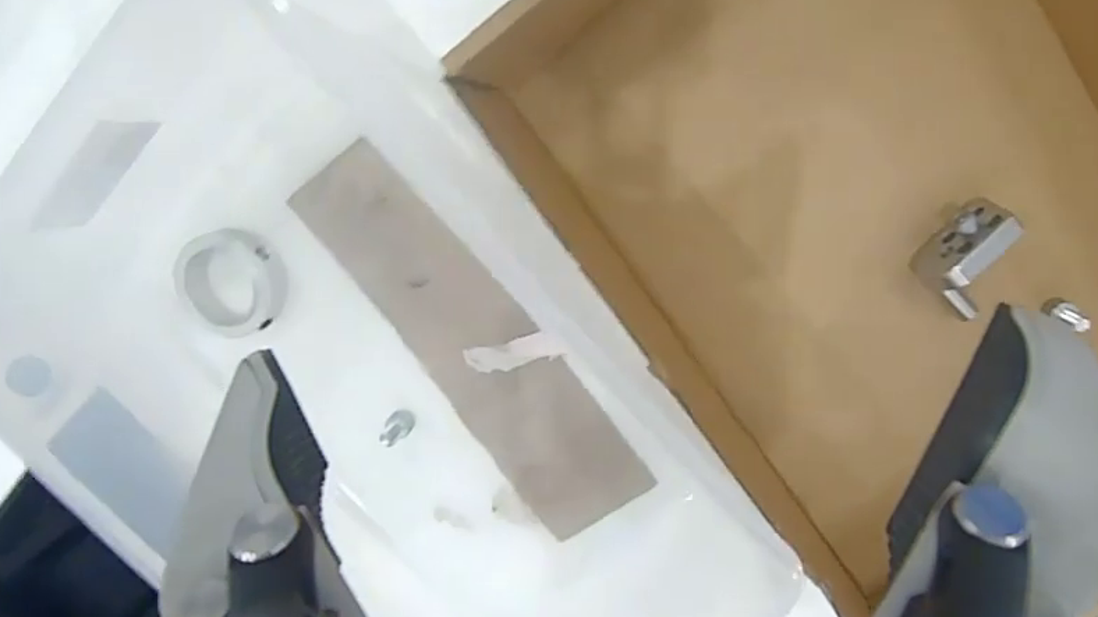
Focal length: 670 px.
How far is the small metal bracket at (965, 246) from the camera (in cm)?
27.2
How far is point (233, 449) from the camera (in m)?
0.098
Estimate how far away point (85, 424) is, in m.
0.271
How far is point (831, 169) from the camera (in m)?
0.284
